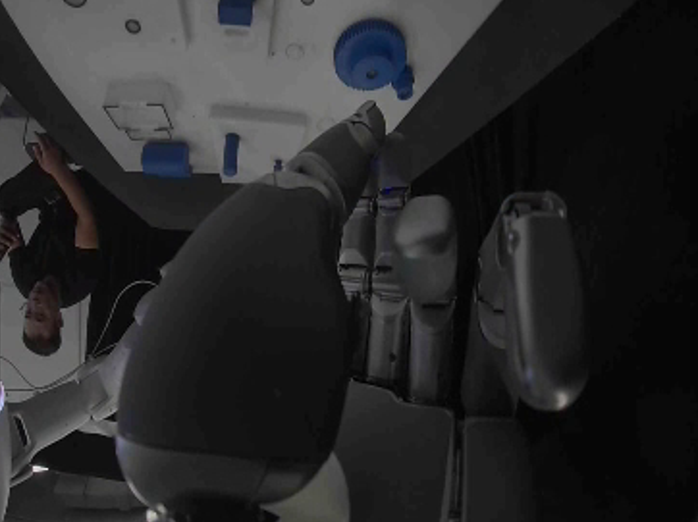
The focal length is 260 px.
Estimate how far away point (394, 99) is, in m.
0.255
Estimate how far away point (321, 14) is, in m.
0.171
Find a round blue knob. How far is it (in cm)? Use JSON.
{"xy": [367, 51], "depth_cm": 18.2}
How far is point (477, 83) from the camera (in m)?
0.225
